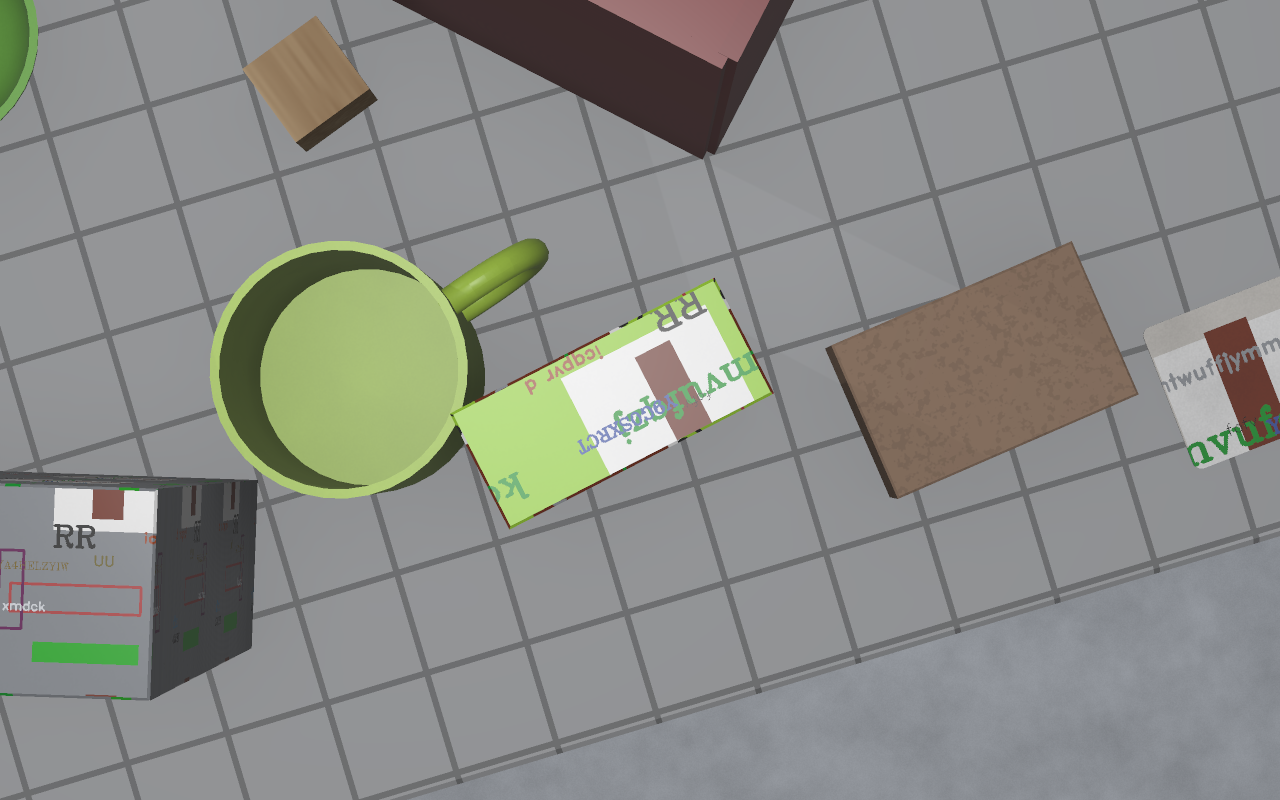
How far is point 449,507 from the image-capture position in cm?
100.8

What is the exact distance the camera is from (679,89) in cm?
85.4

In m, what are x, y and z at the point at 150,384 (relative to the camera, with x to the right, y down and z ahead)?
(-0.175, -0.006, 1.009)

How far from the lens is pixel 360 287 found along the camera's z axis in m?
1.006

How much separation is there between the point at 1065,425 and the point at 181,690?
1.069 feet

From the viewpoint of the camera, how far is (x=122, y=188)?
101.0cm

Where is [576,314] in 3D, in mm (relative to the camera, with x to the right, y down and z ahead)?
(-23, -31, 1010)

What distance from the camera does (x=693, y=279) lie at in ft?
3.313

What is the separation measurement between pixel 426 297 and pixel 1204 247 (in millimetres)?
278

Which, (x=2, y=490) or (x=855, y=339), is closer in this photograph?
(x=2, y=490)

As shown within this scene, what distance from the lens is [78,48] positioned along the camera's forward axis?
1.011 metres

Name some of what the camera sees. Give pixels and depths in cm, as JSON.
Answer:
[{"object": "mug", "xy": [355, 364], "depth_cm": 100.5}, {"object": "box", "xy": [611, 403], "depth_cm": 81.6}]

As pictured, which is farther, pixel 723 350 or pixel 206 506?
pixel 206 506

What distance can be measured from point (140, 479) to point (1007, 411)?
0.296 metres

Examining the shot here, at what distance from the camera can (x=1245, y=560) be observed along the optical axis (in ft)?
6.206

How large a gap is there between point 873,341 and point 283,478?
0.694 feet

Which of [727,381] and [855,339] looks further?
[855,339]

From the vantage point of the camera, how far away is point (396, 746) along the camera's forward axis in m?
1.007
